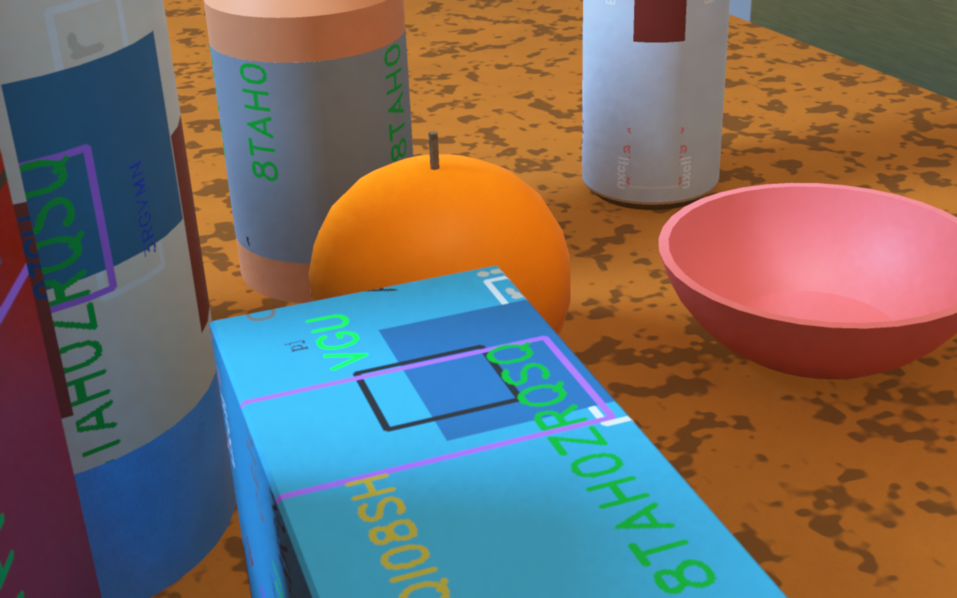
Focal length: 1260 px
the spot at pixel [543, 302] depth from viewpoint: 33 cm
farther item, the bowl near [816, 276] vs the spot at pixel [224, 192]: The spot at pixel [224, 192]
the spot at pixel [173, 333] vs the spot at pixel [832, 333] closest: The spot at pixel [173, 333]
